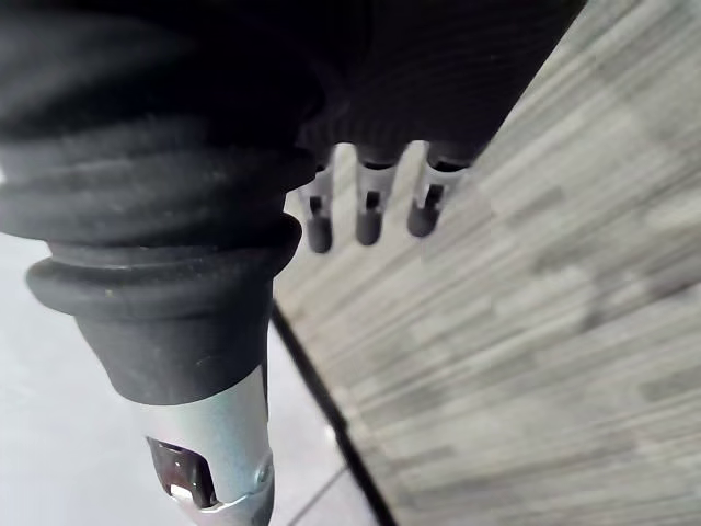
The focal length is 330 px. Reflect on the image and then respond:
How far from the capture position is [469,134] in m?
0.099

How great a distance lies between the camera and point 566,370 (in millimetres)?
508

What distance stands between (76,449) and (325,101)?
569mm

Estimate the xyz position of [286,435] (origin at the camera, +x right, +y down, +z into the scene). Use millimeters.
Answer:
(-107, 305, 635)

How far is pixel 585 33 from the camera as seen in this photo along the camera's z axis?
0.426 m

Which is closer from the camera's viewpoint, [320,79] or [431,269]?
[320,79]

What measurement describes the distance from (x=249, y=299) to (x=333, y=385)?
76.2 cm

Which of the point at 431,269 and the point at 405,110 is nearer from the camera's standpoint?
the point at 405,110

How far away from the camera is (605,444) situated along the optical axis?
494mm

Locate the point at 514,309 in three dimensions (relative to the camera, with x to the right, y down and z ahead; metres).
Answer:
(0.277, 0.054, 0.537)

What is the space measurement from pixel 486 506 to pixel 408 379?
27.0cm

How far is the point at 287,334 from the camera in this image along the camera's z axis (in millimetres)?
775

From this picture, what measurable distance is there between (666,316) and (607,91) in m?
0.301

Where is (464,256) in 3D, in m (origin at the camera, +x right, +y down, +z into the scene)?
(0.209, -0.033, 0.568)

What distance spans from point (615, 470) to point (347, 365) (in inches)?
19.38

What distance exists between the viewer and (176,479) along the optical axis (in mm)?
75

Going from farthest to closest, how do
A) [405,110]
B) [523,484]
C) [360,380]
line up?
1. [360,380]
2. [523,484]
3. [405,110]

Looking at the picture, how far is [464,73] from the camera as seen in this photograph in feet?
0.241

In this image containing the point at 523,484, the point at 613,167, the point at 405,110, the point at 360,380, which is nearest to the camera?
the point at 405,110

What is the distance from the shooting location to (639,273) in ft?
1.432

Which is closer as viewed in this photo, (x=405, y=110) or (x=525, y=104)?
(x=405, y=110)

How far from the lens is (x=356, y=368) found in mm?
757

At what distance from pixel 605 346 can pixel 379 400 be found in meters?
0.429
